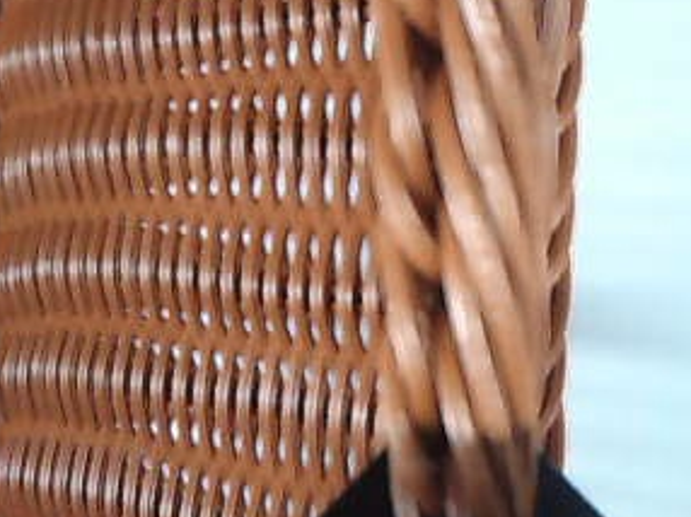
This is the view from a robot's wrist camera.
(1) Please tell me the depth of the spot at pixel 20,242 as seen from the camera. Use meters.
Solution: 0.250m
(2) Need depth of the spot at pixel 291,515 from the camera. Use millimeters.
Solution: 192mm
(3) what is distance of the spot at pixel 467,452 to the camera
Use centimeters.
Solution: 9.8cm
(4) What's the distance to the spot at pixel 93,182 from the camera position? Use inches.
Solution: 9.1in
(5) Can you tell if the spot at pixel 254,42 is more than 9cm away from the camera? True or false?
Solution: True
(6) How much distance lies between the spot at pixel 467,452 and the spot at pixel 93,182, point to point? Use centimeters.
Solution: 15.0cm
